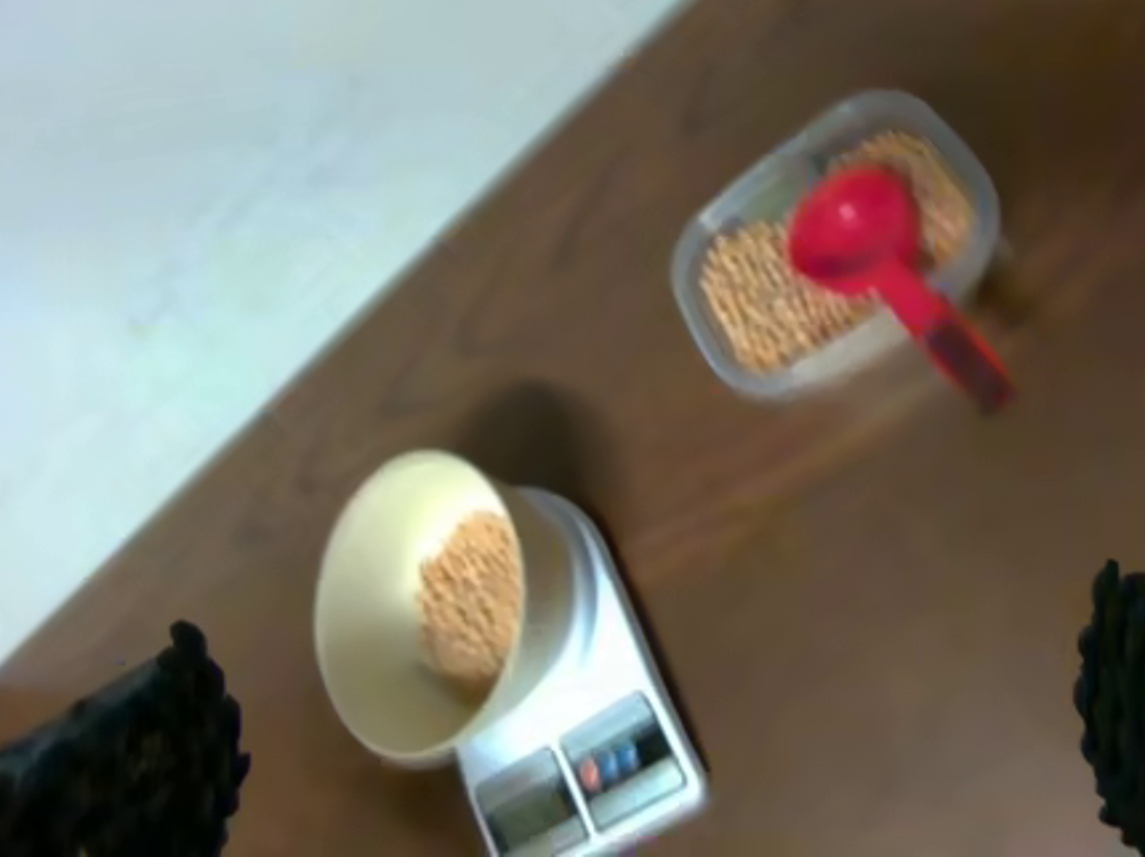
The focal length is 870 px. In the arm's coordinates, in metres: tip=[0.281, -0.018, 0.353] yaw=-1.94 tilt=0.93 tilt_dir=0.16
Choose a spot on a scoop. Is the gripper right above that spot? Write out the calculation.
Scoop: pixel (858, 214)
Spot straight below the gripper: (1090, 683)
Error right in the image ≈ -0.064 m
Error up in the image ≈ 0.221 m
Image right, in the arm's axes = (cos(yaw), sin(yaw)) = (cos(-1.94), sin(-1.94)) = (-0.361, -0.933)
Image up, in the arm's axes = (-sin(yaw), cos(yaw)) = (0.933, -0.361)
Move = error right × image right + error up × image up = -0.064 × (-0.361, -0.933) + 0.221 × (0.933, -0.361) = (0.229, -0.020) m
Goal = tip + move = (0.281, -0.018) + (0.229, -0.020) = (0.510, -0.038) m
Length of the move = √(0.229² + (-0.020)²) = 0.230 m
Lined up (within 0.02 m)? 0.230 ≥ 0.02, so no
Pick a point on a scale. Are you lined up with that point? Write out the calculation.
Scale: pixel (587, 778)
Spot straight below the gripper: (1090, 683)
Error right in the image ≈ -0.265 m
Error up in the image ≈ -0.054 m
Image right, in the arm's axes = (cos(yaw), sin(yaw)) = (cos(-1.94), sin(-1.94)) = (-0.361, -0.933)
Image up, in the arm's axes = (-sin(yaw), cos(yaw)) = (0.933, -0.361)
Move = error right × image right + error up × image up = -0.265 × (-0.361, -0.933) + (-0.054) × (0.933, -0.361) = (0.045, 0.267) m
Goal = tip + move = (0.281, -0.018) + (0.045, 0.267) = (0.326, 0.249) m
Length of the move = √(0.045² + 0.267²) = 0.271 m
Lined up (within 0.02 m)? 0.271 ≥ 0.02, so no
